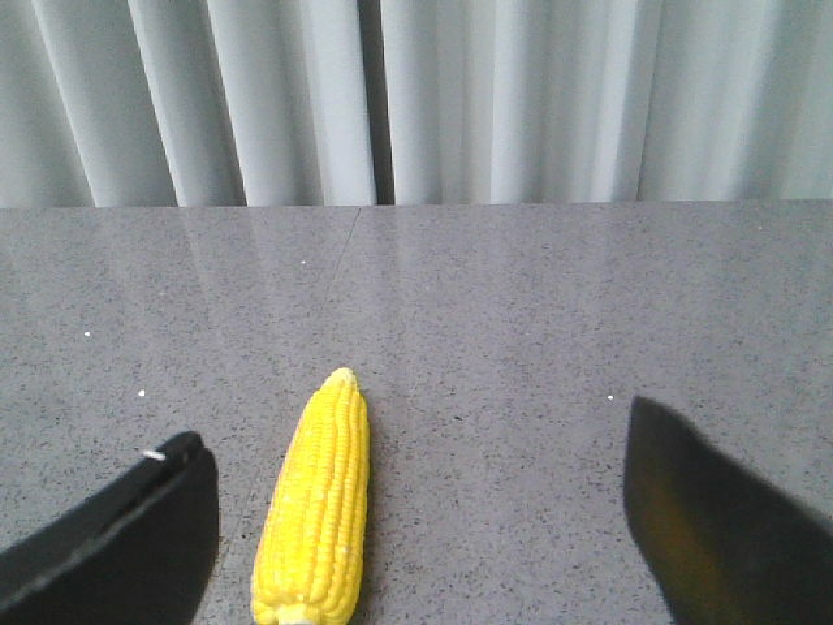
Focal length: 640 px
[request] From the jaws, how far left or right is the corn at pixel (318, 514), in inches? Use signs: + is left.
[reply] 2.0
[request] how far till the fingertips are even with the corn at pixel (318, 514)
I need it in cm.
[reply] 15.8
